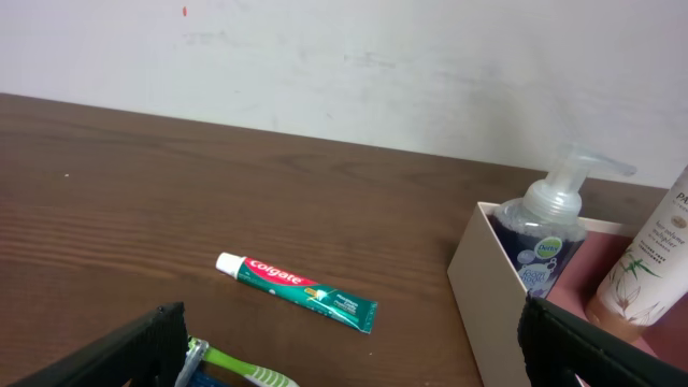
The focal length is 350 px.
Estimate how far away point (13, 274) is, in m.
0.28
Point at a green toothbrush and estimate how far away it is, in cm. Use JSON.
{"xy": [244, 369], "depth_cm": 23.9}
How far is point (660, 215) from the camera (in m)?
0.29
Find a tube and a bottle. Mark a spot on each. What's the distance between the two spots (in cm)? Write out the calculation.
Tube: pixel (349, 310), depth ≈ 29.7 cm
Bottle: pixel (539, 230), depth ≈ 28.4 cm
Gap across the image ≈ 16.9 cm
Depth gap = 29.7 − 28.4 = 1.3 cm
Distance = √(gap across the image² + depth gap²) = √(16.9² + 1.3²) = 16.9 cm
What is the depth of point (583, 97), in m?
0.59
